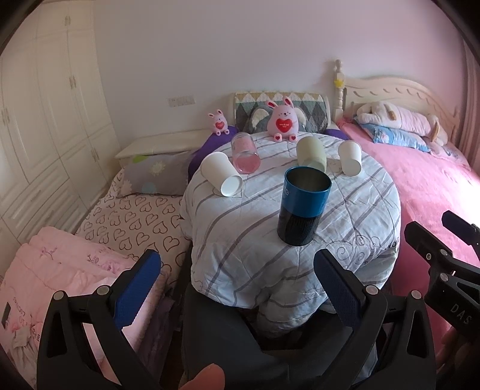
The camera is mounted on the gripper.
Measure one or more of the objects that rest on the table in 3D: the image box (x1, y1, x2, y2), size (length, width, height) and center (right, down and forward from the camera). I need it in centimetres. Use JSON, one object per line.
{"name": "blue black tumbler", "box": [277, 166, 332, 246], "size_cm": [6.5, 6.3, 10.5], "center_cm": [9.4, 2.2, 26.3]}

